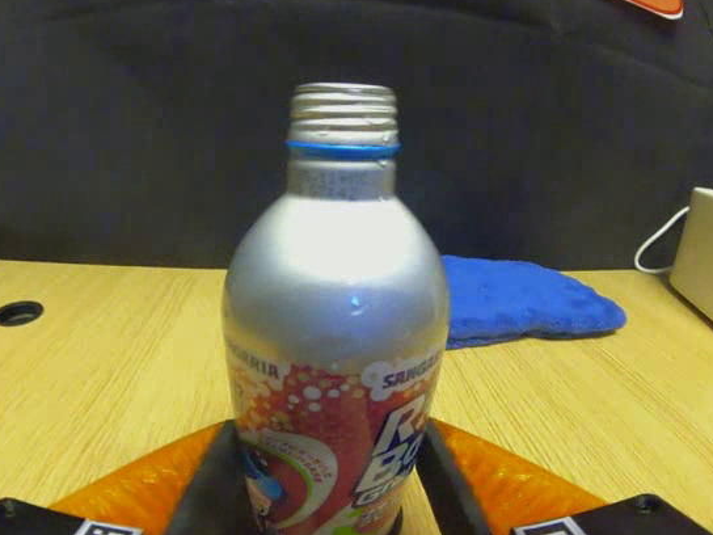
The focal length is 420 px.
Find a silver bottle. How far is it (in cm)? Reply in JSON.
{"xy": [334, 304], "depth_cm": 8.3}
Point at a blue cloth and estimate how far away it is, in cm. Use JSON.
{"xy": [514, 300], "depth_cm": 32.5}
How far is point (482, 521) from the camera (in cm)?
7.5
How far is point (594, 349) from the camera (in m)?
0.293
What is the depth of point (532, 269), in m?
0.386
